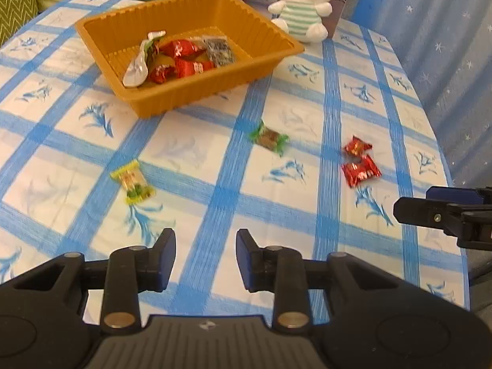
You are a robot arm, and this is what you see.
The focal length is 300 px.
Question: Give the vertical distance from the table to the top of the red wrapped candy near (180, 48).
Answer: It reaches 3.6 centimetres.

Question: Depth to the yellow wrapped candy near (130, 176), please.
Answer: The camera is 29.5 centimetres from the yellow wrapped candy near (130, 176).

